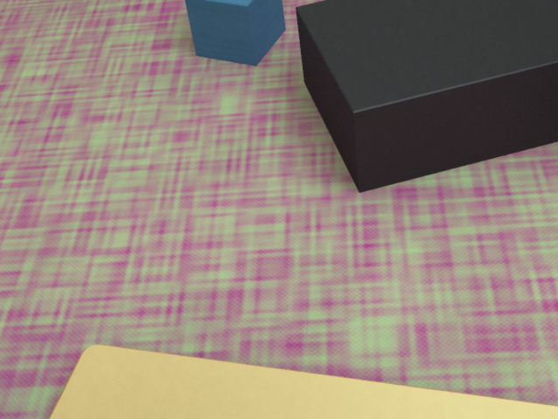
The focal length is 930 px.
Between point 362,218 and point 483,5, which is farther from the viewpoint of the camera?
point 483,5

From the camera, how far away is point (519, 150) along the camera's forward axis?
22.20 inches

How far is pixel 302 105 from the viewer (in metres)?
0.63

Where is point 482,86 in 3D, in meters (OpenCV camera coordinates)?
(0.115, -0.069, 0.525)

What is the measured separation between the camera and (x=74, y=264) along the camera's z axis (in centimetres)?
53.7

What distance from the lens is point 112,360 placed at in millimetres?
465

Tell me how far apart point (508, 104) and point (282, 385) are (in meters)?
0.22

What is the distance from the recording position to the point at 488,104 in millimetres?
534

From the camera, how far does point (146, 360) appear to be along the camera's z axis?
463 mm

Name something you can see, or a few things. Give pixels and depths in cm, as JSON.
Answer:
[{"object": "box", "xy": [448, 80], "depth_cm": 52.5}]

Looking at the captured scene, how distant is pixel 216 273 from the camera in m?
0.52

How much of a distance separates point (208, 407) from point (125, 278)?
0.379 feet

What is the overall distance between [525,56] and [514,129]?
44mm

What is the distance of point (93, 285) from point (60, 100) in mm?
193

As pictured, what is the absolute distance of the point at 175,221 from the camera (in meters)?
0.56

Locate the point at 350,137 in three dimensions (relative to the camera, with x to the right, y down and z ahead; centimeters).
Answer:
(4.1, -4.2, 53.9)
